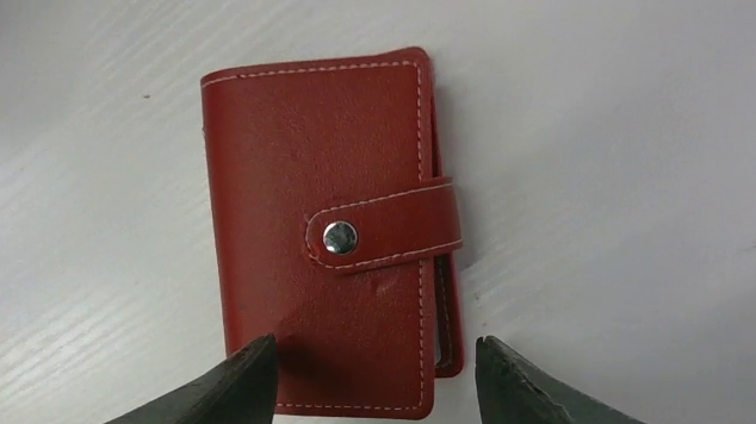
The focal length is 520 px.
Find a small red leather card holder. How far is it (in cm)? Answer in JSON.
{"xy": [283, 216], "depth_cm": 14.9}
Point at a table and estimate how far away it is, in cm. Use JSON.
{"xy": [652, 179], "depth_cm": 14.7}
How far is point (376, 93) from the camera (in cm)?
14.1
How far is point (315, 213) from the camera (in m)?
0.146
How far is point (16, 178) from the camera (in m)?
0.203
